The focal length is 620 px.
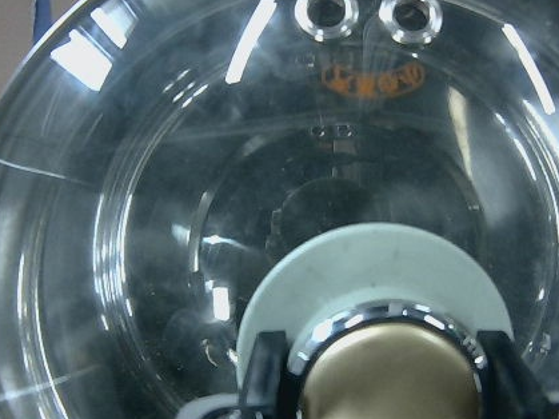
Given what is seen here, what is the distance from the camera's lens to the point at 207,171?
206mm

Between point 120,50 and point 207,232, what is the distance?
0.207 ft

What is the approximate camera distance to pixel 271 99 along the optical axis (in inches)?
7.86

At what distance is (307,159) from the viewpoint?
0.661 feet

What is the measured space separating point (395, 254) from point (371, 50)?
7.1 centimetres

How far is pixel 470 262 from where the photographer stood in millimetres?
156

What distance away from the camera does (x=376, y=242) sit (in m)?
0.152

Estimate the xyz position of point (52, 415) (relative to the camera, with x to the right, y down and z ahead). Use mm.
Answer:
(-70, 64, 201)

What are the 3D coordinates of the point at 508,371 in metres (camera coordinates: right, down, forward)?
(0.048, 0.034, 0.126)

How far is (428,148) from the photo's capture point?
7.74 inches

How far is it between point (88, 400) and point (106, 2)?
12.4 centimetres

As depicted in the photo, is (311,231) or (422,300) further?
(311,231)

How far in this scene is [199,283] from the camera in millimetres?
218

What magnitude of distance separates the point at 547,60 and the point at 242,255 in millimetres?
114

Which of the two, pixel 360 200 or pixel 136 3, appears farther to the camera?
pixel 360 200

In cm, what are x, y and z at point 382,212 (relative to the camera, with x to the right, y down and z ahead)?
(3.4, 0.1, 20.2)

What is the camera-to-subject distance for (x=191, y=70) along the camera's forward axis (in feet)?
0.649

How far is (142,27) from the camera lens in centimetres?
18.0

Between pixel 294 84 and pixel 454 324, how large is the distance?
96 millimetres

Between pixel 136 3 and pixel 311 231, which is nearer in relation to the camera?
pixel 136 3

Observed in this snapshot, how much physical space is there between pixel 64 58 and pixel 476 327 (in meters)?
0.132

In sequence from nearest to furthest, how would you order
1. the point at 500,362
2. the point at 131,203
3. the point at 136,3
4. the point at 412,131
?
the point at 500,362 → the point at 136,3 → the point at 412,131 → the point at 131,203

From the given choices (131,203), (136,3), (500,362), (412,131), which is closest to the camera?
(500,362)
